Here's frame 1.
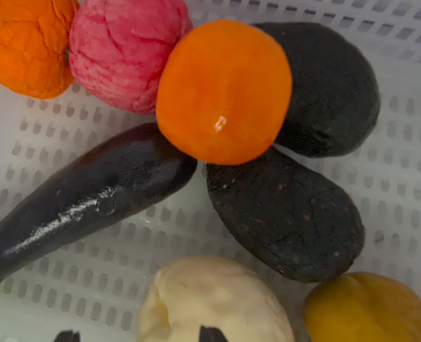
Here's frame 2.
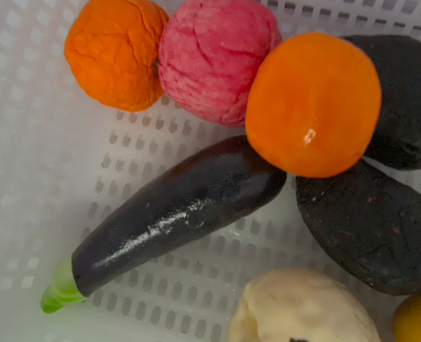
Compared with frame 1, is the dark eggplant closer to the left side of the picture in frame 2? No.
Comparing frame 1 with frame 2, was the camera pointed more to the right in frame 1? Yes.
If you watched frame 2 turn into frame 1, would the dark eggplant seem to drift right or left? Left.
